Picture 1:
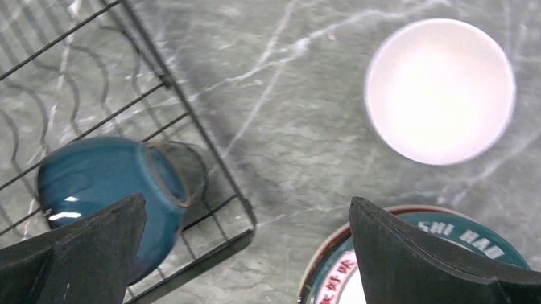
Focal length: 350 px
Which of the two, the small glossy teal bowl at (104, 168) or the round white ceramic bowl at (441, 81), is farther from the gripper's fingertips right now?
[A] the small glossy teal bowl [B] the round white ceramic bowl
[B] the round white ceramic bowl
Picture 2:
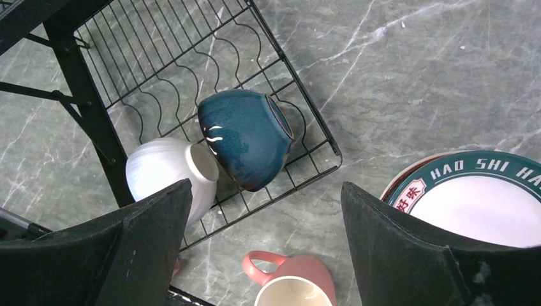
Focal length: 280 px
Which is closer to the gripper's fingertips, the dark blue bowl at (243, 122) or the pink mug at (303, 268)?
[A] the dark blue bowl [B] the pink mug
[A] the dark blue bowl
